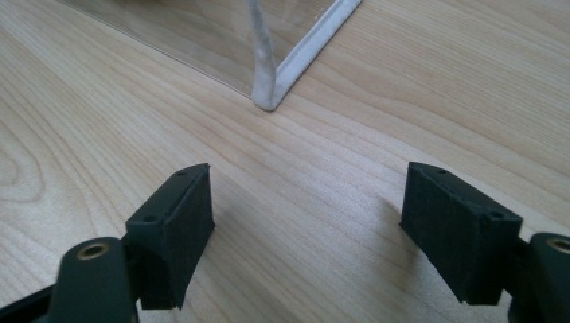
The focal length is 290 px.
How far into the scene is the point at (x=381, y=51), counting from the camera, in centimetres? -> 15.2
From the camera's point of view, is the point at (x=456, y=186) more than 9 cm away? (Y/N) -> N
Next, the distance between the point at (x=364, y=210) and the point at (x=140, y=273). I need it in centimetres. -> 7.7
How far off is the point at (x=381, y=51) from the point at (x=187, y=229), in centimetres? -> 13.3
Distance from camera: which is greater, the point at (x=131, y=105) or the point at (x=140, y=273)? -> point at (x=131, y=105)
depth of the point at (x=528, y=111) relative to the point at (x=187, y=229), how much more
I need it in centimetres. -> 6.1
